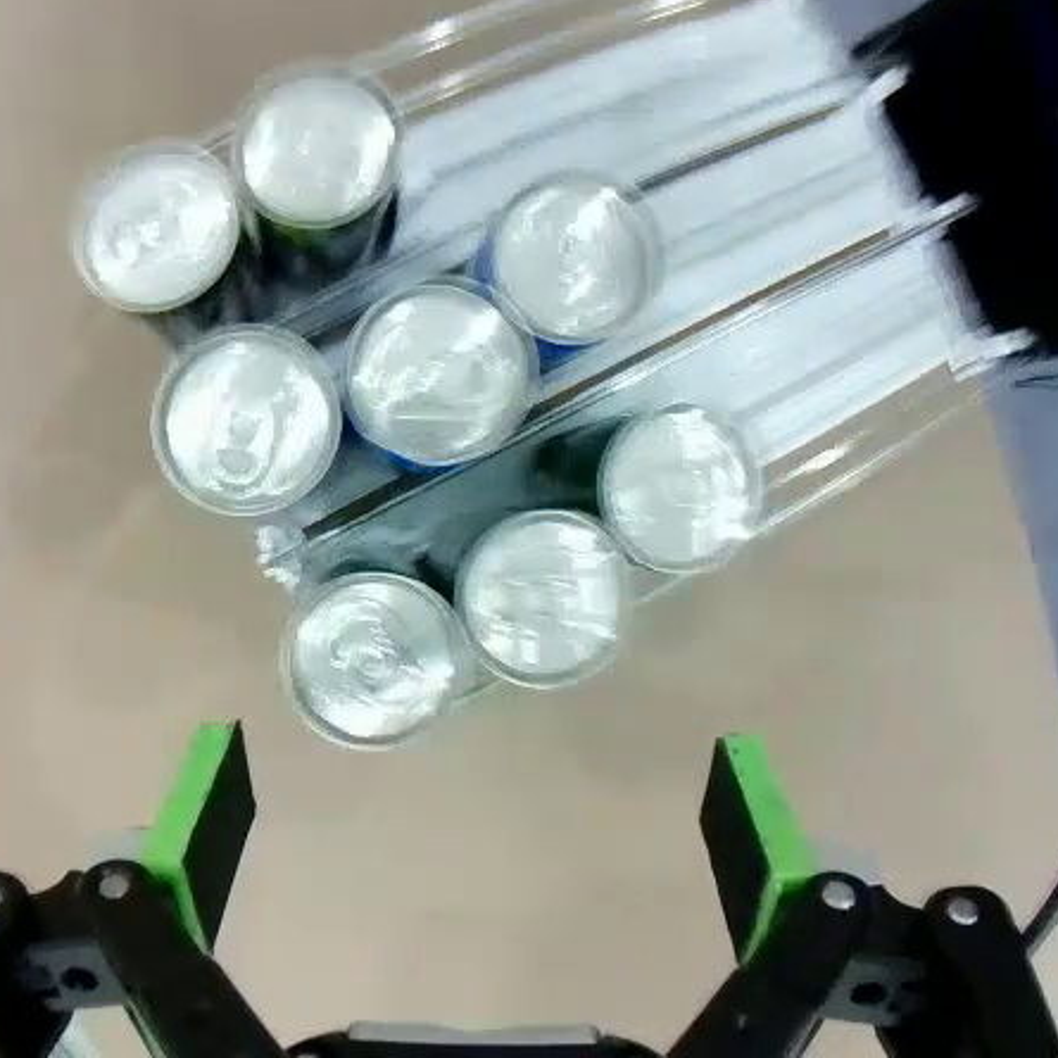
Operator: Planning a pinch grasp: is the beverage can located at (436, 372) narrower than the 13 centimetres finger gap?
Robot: Yes
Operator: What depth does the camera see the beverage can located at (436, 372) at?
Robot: 23.4 centimetres or so.
